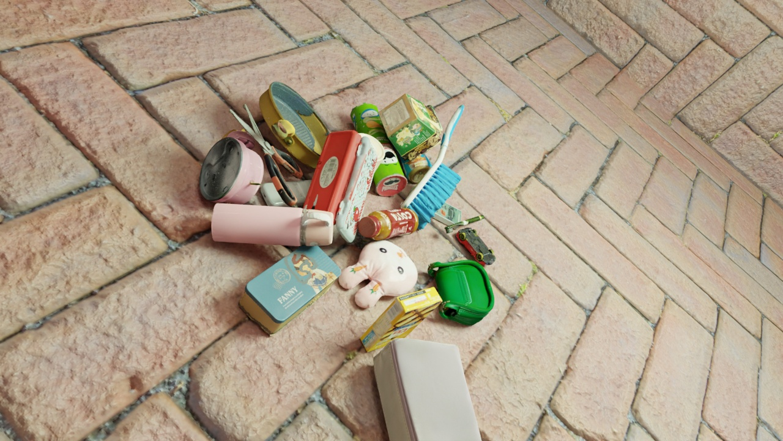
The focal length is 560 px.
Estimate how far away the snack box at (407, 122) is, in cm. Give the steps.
Opposite edges: (394, 100), (427, 150)
Actual size across the view ~ 13.4 cm
Size in pixels = sqrt((427 - 394)**2 + (150 - 100)**2) = 60 px
Depth = focal length * actual size / size in pixels = 560 * 13.4 / 60 = 125.1 cm
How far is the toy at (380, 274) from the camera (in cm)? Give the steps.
Opposite edges: (355, 303), (410, 257)
Actual size across the view ~ 13.5 cm
Size in pixels = sqrt((410 - 355)**2 + (303 - 257)**2) = 72 px
Depth = focal length * actual size / size in pixels = 560 * 13.5 / 72 = 105.0 cm
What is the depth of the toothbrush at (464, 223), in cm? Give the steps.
Opposite edges: (445, 230), (484, 217)
Actual size across the view ~ 9.5 cm
Size in pixels = sqrt((484 - 445)**2 + (230 - 217)**2) = 41 px
Depth = focal length * actual size / size in pixels = 560 * 9.5 / 41 = 129.8 cm
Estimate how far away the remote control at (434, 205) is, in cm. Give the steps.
Opposite edges: (404, 207), (453, 207)
Actual size across the view ~ 11.3 cm
Size in pixels = 453 - 404 = 49 px
Depth = focal length * actual size / size in pixels = 560 * 11.3 / 49 = 129.1 cm
